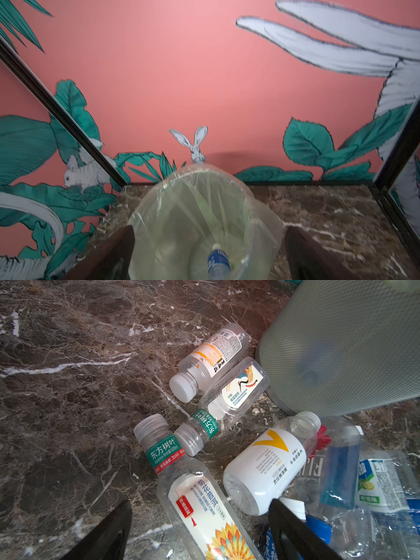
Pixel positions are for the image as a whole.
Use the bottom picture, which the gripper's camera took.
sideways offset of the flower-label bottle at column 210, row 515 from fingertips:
Right: 1.2 centimeters.
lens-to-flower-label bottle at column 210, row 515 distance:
15.9 centimeters.
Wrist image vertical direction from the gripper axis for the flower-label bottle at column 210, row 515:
Down.
